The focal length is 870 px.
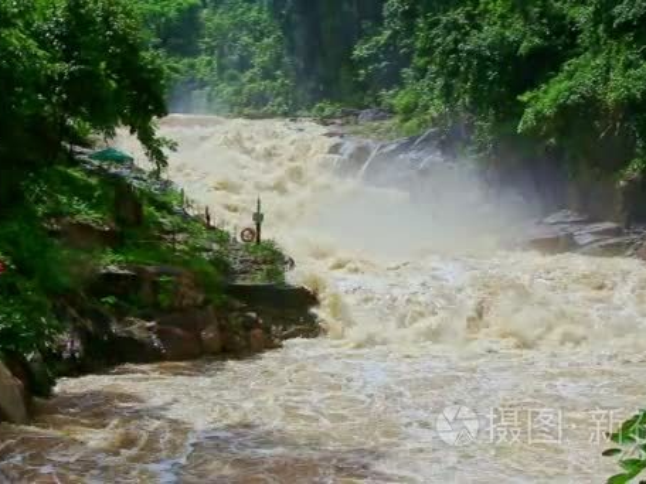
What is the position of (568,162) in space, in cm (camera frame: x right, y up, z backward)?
(616, 201, -2192)

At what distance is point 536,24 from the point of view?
23497 mm

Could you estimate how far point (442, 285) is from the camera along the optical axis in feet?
53.8

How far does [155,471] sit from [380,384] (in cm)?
446

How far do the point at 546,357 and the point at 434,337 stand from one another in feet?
7.04

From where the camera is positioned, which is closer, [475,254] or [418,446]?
[418,446]

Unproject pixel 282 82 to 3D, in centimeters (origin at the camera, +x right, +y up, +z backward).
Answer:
(-214, 846, -4637)

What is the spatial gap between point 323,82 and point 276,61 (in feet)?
18.0

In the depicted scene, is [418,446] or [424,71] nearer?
[418,446]

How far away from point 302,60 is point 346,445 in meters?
38.8

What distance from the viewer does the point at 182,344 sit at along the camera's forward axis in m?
13.1

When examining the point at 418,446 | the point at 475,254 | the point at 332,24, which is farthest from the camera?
the point at 332,24

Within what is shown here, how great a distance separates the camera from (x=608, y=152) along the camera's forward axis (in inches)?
827

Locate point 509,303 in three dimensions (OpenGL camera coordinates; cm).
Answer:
(328, -108, -1538)

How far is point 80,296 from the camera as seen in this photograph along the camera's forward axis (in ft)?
41.9

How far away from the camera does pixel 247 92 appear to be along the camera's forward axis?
4860 centimetres

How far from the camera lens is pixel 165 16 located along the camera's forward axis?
5380 cm

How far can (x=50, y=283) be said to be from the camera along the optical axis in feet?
39.5

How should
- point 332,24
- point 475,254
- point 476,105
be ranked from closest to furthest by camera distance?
point 475,254 < point 476,105 < point 332,24

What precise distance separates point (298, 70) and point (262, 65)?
3.78 m

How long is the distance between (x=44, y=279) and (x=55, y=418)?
3.27 metres

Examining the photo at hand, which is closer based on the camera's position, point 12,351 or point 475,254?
point 12,351

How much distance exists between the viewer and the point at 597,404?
1017cm
